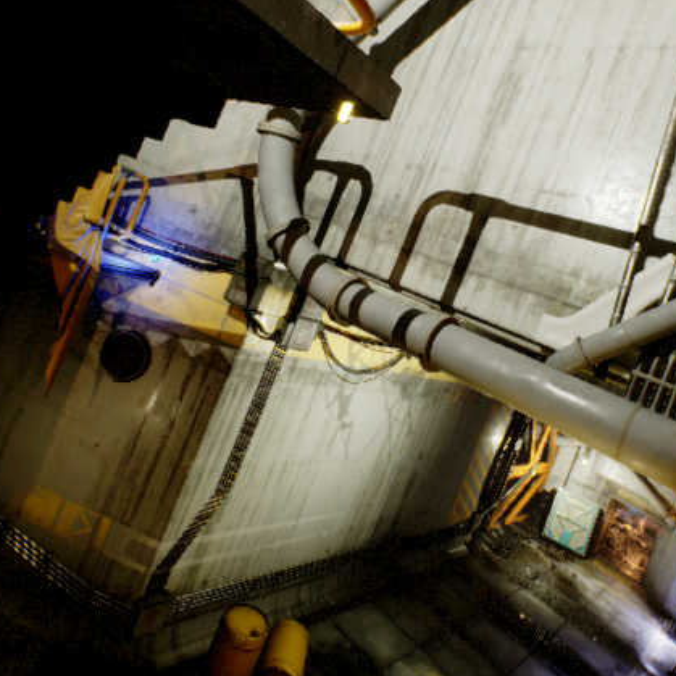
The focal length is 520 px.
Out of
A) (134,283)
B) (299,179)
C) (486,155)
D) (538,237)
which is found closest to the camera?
(538,237)

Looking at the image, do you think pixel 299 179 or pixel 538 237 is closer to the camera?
pixel 538 237

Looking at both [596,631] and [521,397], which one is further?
[596,631]

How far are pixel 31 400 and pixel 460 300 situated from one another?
732cm

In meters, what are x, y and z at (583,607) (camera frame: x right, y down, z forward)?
(7.76, 8.30, 16.85)

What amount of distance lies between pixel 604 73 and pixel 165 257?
6.82 m

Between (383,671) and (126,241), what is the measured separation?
9.60m

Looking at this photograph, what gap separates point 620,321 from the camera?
181 inches

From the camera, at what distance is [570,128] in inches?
205

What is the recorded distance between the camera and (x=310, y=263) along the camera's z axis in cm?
674

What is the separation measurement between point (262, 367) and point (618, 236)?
6013 mm

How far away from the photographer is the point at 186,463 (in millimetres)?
8866

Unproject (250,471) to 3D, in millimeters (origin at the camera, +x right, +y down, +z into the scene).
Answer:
(-1495, 2284, 9809)

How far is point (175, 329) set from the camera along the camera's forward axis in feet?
28.5

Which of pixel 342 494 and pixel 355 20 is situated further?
pixel 342 494

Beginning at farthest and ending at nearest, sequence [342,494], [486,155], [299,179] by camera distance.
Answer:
1. [342,494]
2. [299,179]
3. [486,155]

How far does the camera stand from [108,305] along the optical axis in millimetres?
8842

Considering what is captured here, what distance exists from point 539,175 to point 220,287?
5.26 m

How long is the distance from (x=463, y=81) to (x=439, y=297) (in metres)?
2.90

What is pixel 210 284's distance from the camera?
8.53m

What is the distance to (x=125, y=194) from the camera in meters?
8.63

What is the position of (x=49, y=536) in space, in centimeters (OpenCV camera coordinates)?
(-457, 307, 935)

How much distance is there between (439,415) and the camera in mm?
13814
